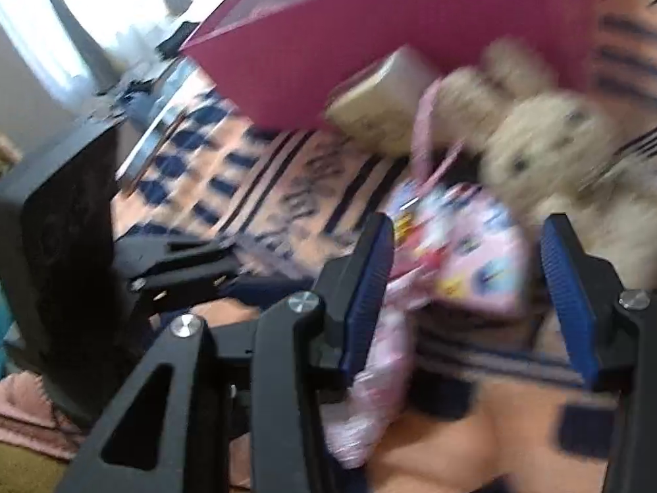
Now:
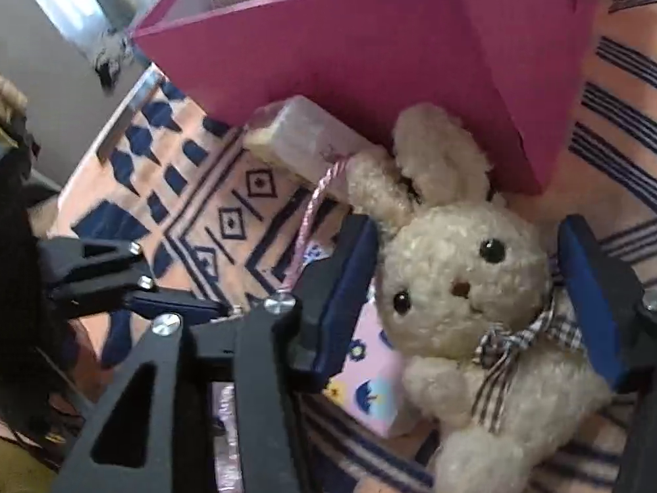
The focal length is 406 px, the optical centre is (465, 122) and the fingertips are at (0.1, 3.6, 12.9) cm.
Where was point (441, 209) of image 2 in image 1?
[534, 97]
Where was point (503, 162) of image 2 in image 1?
[563, 72]
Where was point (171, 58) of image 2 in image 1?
[224, 65]
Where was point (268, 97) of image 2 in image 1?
[344, 76]
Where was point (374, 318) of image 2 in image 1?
[485, 203]
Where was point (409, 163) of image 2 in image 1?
[501, 75]
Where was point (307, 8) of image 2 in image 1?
out of view
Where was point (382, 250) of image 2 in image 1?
[486, 143]
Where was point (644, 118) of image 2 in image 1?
[645, 62]
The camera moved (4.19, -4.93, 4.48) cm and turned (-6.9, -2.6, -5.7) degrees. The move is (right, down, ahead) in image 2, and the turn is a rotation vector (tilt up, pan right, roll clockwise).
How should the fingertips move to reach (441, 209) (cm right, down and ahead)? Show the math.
Same point in image 1: (534, 97)
Lens distortion: small
Corrected for the turn = (534, 97) rotated by (6.9, 2.6, 5.7) degrees = (559, 55)
Parallax in y = 55 - 209 = -154 px
Pixels from centre = 55 - 122 = -67 px
Depth = (focal length * move down - pixels from centre * move ahead) / parallax = (406 * (-4.93) - (-67) * 4.48) / (-154) = (-2001.58 - (-300.16)) / (-154) = -1701.42 / (-154) = 11.0 cm
Right of the camera = (x - centre x) * depth / focal length = (441 - 465) * 11.0 / 406 = -0.7 cm
Down from the camera = (y - centre y) * depth / focal length = (209 - 122) * 11.0 / 406 = 2.4 cm
Offset = (right, down, depth) - fingertips = (-0.7, 2.4, 11.0) - (0.1, 3.6, 12.9) = (-0.8, -1.2, -1.9) cm
Would closing now pinch that exact spot? maybe
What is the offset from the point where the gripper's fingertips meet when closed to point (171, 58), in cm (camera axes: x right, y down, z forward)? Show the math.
Same point in image 1: (224, 65)
Lens distortion: too large to triangulate
Estimated depth: about 20.8 cm
Right of the camera: about -18.9 cm
Down from the camera: about -4.1 cm
Offset = (right, down, depth) - fingertips = (-18.9, -4.1, 20.8) - (0.1, 3.6, 12.9) = (-19.0, -7.7, 7.9) cm
Would closing now pinch that exact spot? no
